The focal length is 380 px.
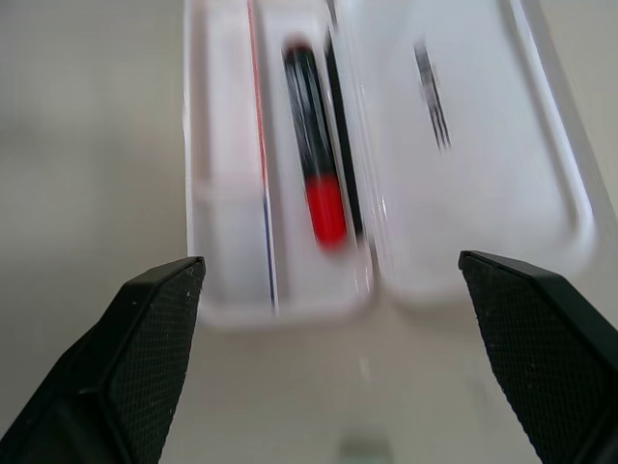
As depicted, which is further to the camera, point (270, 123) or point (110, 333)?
point (270, 123)

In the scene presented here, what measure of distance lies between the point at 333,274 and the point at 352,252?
15 millimetres

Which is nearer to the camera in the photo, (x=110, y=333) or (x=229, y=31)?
(x=110, y=333)

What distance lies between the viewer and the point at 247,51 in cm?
23.2

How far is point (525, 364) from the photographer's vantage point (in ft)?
0.242

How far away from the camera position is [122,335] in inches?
2.42

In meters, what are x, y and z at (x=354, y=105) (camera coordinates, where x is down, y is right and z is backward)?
(-0.073, 0.030, -0.220)

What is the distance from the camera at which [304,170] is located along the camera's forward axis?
0.202 m

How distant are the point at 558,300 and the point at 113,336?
0.255ft

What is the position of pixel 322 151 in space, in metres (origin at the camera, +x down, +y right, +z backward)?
(-0.042, 0.010, -0.201)

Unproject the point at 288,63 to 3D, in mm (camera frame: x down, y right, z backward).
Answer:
(-96, -8, -218)

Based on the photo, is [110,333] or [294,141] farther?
[294,141]

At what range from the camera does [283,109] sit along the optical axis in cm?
22.3

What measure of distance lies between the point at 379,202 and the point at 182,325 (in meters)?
0.143

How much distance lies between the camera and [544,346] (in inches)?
2.70

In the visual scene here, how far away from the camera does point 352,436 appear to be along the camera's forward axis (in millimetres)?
159

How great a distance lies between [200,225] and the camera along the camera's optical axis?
19.0cm

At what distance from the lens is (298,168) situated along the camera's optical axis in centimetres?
21.1

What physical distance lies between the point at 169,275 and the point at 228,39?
199 millimetres

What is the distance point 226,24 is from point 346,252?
6.37 inches

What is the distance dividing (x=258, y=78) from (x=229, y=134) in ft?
0.141
